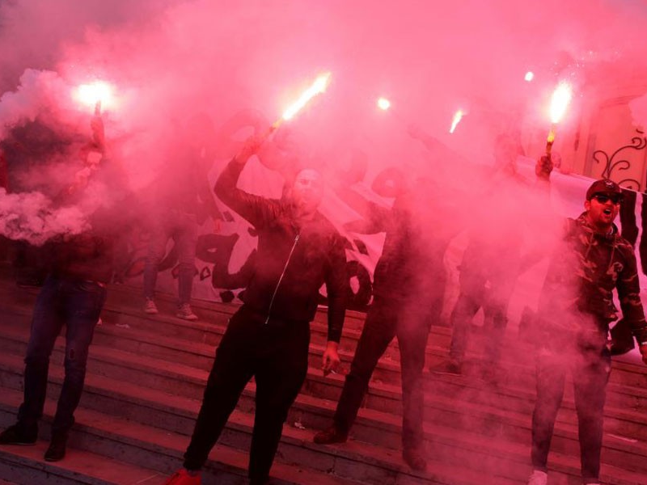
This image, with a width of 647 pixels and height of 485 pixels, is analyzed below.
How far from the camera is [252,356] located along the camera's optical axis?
3.23 meters

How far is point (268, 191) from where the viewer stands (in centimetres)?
642

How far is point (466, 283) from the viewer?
514 cm

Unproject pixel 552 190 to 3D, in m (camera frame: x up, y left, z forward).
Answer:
(0.51, -2.23, 5.97)

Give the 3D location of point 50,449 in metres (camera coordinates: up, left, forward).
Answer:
(-1.23, 1.62, 3.71)

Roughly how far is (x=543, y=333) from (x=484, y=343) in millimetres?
1808

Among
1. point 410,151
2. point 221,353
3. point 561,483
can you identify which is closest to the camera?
point 221,353

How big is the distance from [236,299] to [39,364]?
279cm

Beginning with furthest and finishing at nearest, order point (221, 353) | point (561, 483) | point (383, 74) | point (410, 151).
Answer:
point (410, 151) > point (383, 74) > point (561, 483) > point (221, 353)

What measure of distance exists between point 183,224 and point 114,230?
1.96 metres

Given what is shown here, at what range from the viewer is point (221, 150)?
631 cm

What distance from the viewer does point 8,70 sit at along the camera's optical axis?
4.81 m

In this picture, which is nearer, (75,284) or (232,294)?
(75,284)

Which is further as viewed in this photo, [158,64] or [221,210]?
[221,210]

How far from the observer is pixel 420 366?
3.88 m

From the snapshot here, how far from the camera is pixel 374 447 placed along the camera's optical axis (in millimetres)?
4131

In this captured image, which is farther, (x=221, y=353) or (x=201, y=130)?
(x=201, y=130)

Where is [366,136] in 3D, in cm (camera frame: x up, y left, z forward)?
(103, -42, 600)

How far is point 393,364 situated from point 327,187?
195 cm

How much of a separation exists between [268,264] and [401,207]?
1.21 meters

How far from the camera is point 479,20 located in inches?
148

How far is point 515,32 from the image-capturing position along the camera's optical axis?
3714 millimetres

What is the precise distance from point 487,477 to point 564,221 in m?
1.66
